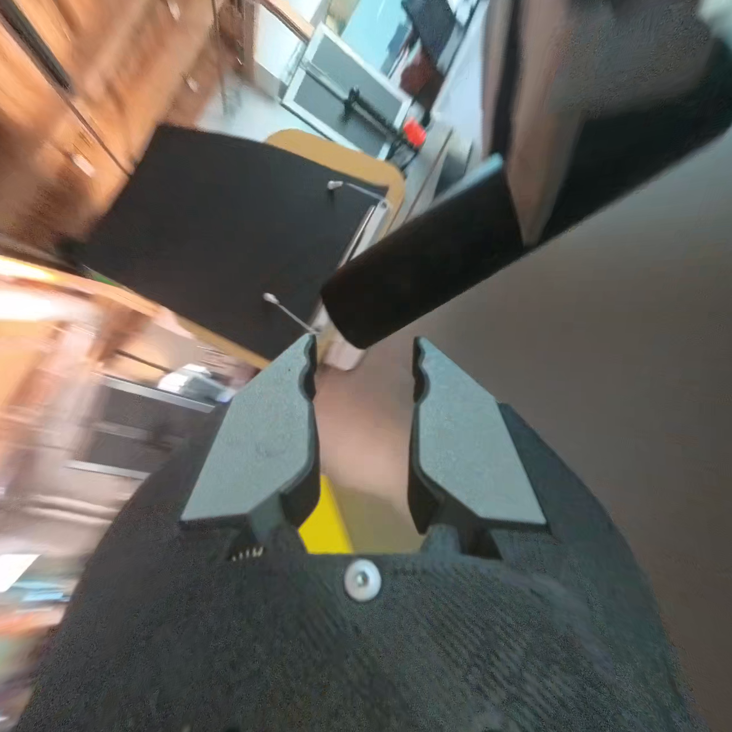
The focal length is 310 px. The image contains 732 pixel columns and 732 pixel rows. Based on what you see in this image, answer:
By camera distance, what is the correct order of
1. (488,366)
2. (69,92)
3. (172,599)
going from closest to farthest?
(172,599), (488,366), (69,92)

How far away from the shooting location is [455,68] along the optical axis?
0.36 meters

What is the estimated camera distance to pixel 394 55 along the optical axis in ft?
15.23

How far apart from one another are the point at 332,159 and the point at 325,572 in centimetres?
51.9

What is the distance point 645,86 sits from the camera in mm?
99

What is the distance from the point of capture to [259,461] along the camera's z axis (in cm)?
7.5

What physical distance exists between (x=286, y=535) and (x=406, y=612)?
0.083ft

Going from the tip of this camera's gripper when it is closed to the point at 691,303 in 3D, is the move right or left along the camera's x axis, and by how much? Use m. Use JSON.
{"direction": "right", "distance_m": 0.159}

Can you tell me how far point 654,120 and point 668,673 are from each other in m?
0.15

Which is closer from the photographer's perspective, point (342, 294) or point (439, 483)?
point (439, 483)

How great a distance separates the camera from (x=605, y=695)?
3.9 cm

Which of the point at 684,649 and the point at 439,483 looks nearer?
the point at 439,483

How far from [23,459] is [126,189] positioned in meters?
6.73

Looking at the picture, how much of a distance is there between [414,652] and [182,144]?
27.12 inches

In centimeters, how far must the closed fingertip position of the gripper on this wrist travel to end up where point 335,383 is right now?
37.5

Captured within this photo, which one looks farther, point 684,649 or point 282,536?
point 684,649

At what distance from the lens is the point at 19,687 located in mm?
3358

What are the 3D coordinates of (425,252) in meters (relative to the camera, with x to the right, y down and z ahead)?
(0.027, -0.051, 0.137)

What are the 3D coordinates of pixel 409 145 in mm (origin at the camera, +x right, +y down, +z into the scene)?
(127, -643, 893)

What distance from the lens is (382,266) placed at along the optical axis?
142mm

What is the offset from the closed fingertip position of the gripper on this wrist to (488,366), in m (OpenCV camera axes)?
(0.098, 0.015, 0.092)

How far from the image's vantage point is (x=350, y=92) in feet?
2.68

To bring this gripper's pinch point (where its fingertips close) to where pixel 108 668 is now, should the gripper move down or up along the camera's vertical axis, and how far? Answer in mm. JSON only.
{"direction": "down", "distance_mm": 55}

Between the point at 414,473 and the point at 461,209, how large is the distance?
0.11m

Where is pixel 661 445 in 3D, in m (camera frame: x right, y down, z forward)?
(0.131, 0.035, 0.136)

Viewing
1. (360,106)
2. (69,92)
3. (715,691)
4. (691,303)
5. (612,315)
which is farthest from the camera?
(69,92)

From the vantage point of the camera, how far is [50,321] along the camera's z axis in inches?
168.94
